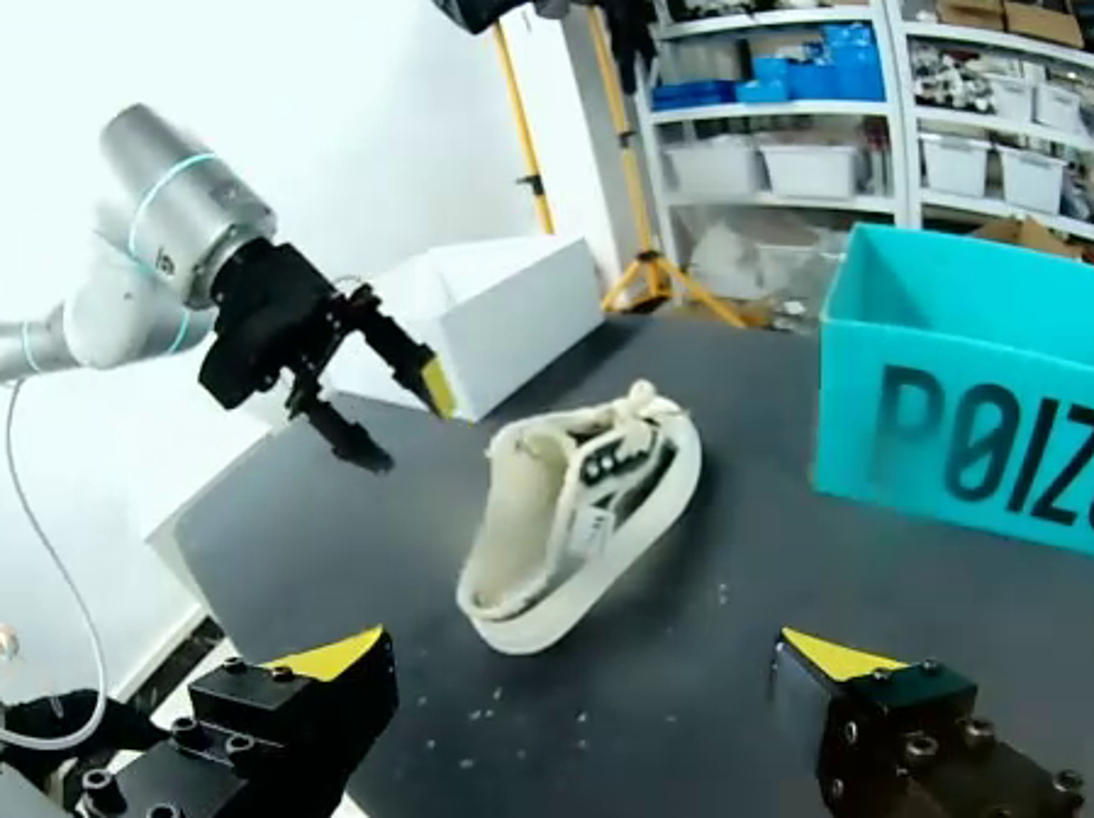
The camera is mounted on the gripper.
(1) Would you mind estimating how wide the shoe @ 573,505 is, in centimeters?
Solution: around 14 cm
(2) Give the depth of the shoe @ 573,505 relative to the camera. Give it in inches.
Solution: around 14 in
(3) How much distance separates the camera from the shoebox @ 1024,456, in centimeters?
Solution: around 26 cm
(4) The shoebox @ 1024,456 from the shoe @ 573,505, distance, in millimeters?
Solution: around 326 mm
